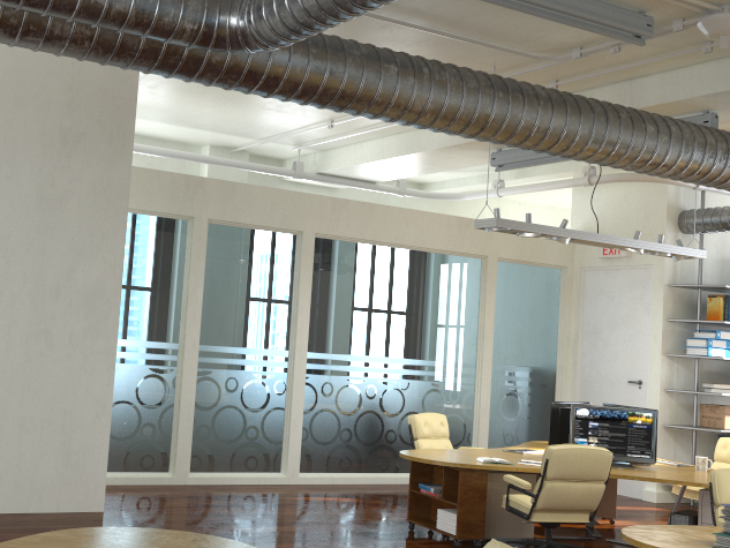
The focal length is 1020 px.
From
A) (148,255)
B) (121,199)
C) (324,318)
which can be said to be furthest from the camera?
(324,318)

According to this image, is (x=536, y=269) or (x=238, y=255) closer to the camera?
(x=238, y=255)

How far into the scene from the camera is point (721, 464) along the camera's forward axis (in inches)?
450

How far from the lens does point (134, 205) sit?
438 inches

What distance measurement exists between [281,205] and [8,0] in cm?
705

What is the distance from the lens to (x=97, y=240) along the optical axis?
9278 millimetres

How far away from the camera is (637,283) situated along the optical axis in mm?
14112

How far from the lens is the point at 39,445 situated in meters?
8.92

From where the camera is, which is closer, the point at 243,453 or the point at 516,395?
the point at 243,453

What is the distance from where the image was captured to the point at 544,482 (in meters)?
8.55

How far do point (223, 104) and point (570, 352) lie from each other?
622 cm

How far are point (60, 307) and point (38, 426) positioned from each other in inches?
42.6

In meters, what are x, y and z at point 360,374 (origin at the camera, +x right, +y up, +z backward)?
(-0.07, -1.25, -12.92)

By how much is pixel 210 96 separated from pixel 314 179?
3312 millimetres

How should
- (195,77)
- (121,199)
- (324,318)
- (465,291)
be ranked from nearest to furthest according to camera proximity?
(195,77)
(121,199)
(324,318)
(465,291)

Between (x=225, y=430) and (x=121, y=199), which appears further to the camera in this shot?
(x=225, y=430)

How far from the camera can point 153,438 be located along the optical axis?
11.3 metres

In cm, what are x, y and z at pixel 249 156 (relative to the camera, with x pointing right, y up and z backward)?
(-174, 177, -1527)

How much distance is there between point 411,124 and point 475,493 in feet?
11.5

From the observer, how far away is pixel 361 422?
12.9 metres

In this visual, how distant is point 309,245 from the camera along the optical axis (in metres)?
12.4

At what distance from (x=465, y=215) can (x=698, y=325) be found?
195 inches

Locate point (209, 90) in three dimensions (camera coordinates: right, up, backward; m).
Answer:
(-1.75, 2.07, -11.37)
